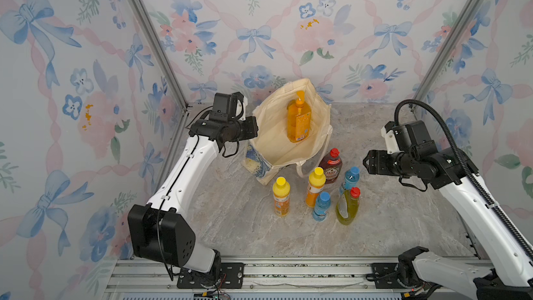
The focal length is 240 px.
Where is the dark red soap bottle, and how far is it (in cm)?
(331, 164), 85.5 cm
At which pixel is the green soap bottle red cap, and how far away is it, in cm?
(346, 207), 78.4 cm
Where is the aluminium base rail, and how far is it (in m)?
(272, 284), 0.748 m
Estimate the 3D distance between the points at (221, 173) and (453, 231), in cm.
88.6
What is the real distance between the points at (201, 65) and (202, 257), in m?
0.806
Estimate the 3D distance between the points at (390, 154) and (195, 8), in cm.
85.4
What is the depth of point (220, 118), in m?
0.616
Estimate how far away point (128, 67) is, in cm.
84.2
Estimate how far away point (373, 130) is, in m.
1.137
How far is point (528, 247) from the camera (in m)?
0.397
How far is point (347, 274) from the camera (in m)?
0.776
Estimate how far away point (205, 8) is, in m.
0.904
